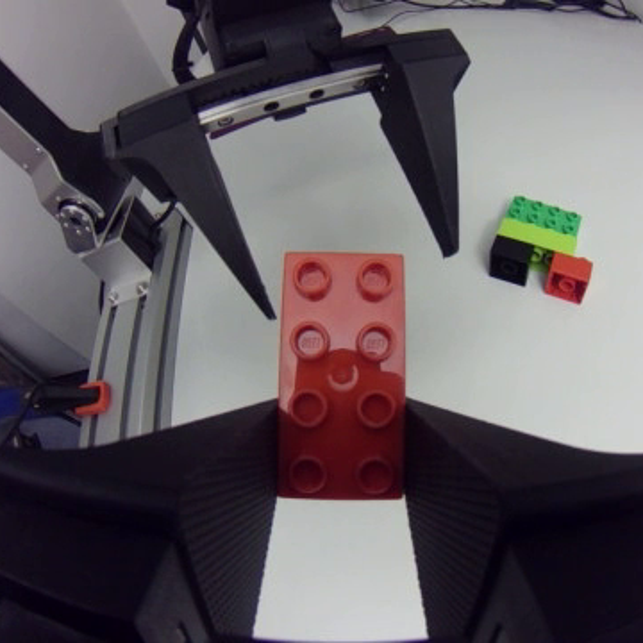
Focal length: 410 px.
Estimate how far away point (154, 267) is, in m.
0.371
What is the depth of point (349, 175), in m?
0.427
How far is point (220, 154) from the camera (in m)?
0.535
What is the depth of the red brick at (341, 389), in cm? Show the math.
Physical size ~ 6.1 cm
Edge pixels: (341, 254), (341, 499)
Size in the image = 499 - 254 = 245 px
Depth = focal length * physical size / size in the image = 410 * 6.1 / 245 = 10.2 cm
